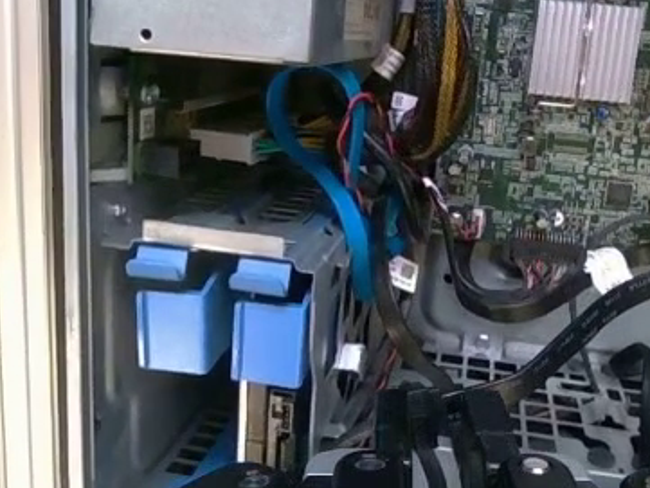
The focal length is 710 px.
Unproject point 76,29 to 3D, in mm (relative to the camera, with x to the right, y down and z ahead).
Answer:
(-67, -58, 194)

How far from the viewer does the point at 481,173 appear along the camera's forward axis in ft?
1.060

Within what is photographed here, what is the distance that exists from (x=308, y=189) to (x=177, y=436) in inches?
4.87

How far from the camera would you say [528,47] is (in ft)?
0.989

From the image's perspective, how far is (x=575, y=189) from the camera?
0.316 metres

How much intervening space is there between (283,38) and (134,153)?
0.069 meters

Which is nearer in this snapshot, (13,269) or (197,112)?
(197,112)

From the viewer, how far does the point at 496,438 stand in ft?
0.439

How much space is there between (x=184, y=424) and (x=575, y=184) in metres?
0.202

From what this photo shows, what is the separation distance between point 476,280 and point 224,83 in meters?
0.158

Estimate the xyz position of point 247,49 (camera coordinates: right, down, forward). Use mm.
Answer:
(-20, -51, 185)

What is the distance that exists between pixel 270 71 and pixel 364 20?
0.060 metres

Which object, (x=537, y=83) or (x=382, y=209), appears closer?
(x=382, y=209)

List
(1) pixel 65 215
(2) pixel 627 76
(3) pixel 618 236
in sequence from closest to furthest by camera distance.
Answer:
(1) pixel 65 215 → (2) pixel 627 76 → (3) pixel 618 236

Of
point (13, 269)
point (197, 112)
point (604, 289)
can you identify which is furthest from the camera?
point (13, 269)

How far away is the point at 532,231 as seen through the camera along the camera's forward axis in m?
0.323

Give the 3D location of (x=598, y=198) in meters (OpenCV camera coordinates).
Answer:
(0.124, -0.020, 0.314)

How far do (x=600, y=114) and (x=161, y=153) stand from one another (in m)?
0.189

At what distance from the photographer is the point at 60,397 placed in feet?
0.742

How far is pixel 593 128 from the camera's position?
12.05 inches

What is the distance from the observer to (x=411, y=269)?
0.979ft

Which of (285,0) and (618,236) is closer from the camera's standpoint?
(285,0)

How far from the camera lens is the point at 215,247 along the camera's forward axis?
8.43 inches
